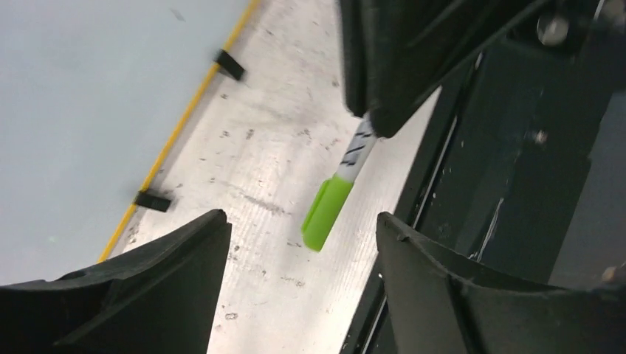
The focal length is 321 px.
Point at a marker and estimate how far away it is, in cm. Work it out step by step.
Position in the image: (336, 196)
Opposite edges: (331, 177), (351, 187)
Apparent span = sqrt((351 - 331)**2 + (187 - 177)**2) = 22 px
Physical span ~ 1.1 cm
Depth = focal length * physical span / apparent span = 321 * 1.1 / 22 = 16.1 cm
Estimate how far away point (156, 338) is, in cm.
8.2
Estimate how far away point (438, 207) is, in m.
0.309
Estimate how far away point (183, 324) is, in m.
0.099
